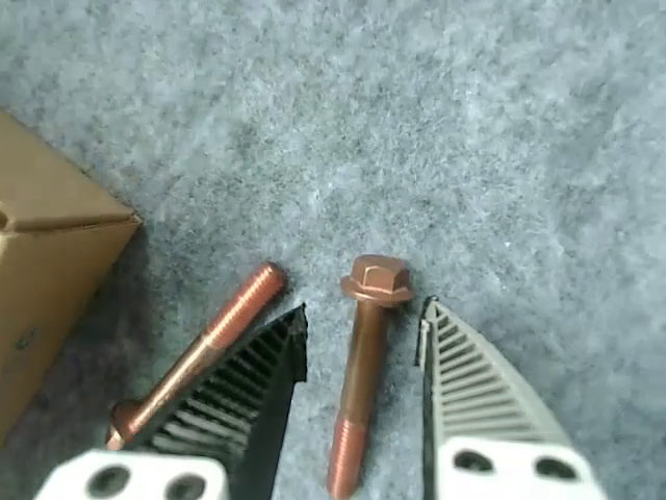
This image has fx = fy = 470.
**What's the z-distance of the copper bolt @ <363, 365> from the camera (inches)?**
about 5.2 in

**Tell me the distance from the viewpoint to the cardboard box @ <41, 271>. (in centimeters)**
about 11.5 cm

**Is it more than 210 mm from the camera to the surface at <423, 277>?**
no

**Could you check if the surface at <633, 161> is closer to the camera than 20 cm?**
yes

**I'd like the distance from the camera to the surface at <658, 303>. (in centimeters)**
about 12.6 cm

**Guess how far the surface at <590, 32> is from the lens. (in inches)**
about 4.8 in

